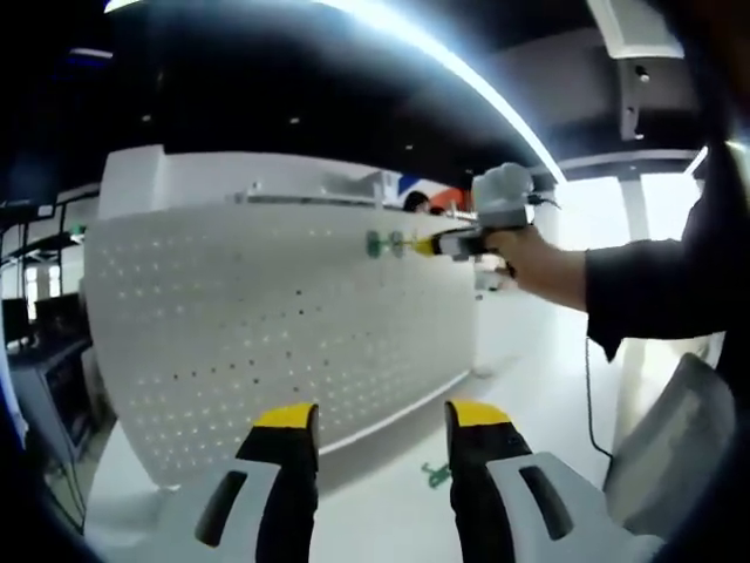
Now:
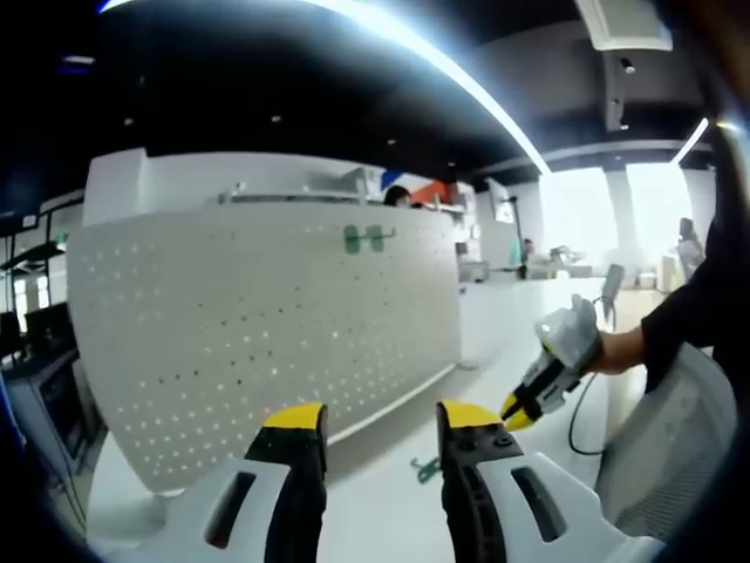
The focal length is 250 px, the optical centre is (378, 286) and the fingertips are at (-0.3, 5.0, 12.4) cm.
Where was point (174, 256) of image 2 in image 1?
[193, 253]
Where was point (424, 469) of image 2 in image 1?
[436, 474]
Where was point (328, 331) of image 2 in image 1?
[347, 334]
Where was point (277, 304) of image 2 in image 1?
[295, 305]
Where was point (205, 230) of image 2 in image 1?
[222, 229]
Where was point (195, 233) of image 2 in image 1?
[215, 232]
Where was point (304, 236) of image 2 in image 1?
[324, 239]
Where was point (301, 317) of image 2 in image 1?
[320, 319]
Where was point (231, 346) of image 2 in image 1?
[249, 345]
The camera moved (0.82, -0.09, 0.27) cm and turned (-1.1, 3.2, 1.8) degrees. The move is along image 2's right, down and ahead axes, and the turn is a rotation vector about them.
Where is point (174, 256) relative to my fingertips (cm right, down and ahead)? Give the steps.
In image 1: (193, 253)
Lens distortion: too large to triangulate
Estimated depth: about 20.9 cm
Right of the camera: about -23.0 cm
Down from the camera: about -3.4 cm
Offset = (right, down, depth) - fingertips = (-23.0, -3.4, 20.9) - (-0.3, 5.0, 12.4) = (-22.7, -8.4, 8.5) cm
Would the fingertips close on that exact spot? no
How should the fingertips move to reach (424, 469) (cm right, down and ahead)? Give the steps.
In image 1: (436, 474)
Lens distortion: too large to triangulate
Estimated depth: about 24.8 cm
Right of the camera: about 5.7 cm
Down from the camera: about 22.9 cm
Offset = (right, down, depth) - fingertips = (5.7, 22.9, 24.8) - (-0.3, 5.0, 12.4) = (6.0, 17.9, 12.4) cm
Would the fingertips close on that exact spot? no
